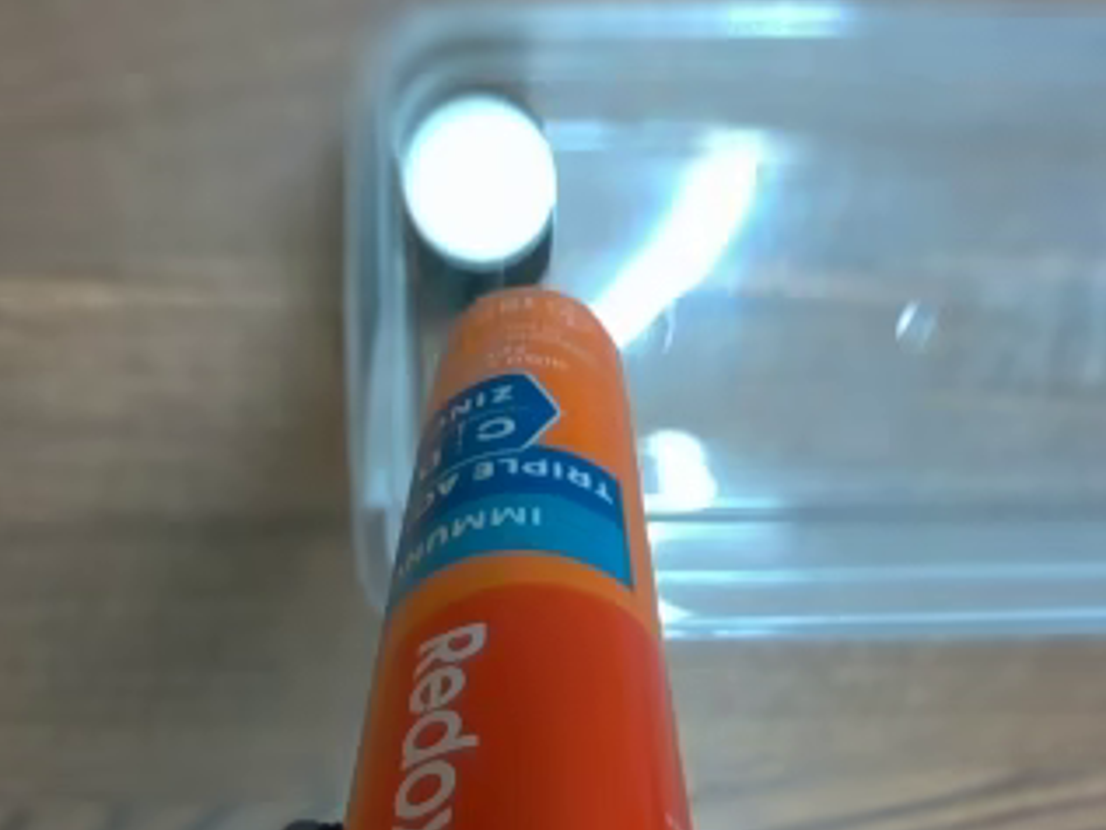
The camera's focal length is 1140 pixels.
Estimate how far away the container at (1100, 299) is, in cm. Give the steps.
Real size ≈ 18.7 cm
Edges: (985, 8), (985, 632)
Size in the image = 632 - 8 = 624 px
Distance = focal length × real size / size in the image = 1140 × 18.7 / 624 = 34.2 cm
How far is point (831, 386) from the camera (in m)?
0.34
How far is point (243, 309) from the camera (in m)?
0.33
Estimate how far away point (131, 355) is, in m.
0.33
